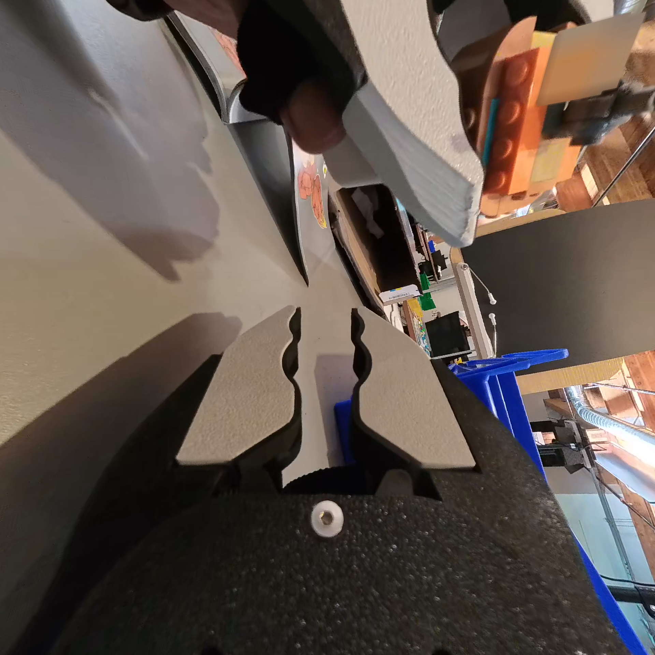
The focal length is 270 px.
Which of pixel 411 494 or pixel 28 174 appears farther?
pixel 28 174

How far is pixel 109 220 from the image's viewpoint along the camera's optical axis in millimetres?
118

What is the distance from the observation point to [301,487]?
184 mm

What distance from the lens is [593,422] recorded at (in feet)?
15.56

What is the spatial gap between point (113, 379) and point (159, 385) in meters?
0.02

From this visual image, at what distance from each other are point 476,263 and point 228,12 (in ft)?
1.88

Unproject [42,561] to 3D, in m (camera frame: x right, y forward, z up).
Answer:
(-0.081, 0.078, -0.066)

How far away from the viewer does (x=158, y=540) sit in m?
0.05

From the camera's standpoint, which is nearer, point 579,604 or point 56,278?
point 579,604

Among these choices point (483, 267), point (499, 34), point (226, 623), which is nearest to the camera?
point (226, 623)

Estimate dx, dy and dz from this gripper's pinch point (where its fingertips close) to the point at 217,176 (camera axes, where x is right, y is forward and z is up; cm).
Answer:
(-7.5, 4.4, 9.5)

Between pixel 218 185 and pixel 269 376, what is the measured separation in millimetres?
161

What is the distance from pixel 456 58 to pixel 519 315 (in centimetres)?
56.8

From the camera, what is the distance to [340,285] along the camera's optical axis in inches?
13.84

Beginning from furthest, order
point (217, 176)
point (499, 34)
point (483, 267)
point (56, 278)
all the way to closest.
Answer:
point (483, 267)
point (217, 176)
point (56, 278)
point (499, 34)

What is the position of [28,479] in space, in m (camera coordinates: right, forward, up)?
(-0.087, 0.080, -0.044)

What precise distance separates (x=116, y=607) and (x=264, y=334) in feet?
0.25

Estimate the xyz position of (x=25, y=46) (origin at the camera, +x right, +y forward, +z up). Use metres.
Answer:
(-0.116, 0.106, 0.108)

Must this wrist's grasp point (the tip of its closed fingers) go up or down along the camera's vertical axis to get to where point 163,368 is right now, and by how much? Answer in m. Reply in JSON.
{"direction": "down", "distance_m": 0.027}

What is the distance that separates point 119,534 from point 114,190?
0.14m

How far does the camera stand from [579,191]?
15.072 ft

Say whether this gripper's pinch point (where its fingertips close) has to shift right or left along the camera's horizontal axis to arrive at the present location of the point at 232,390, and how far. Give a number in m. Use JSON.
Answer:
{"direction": "left", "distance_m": 0.028}

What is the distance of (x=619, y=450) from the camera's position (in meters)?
4.40

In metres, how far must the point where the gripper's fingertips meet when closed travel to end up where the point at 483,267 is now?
0.53

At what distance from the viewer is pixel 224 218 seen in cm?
18.5

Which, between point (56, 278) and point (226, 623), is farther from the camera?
point (56, 278)

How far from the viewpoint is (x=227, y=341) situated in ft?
0.53
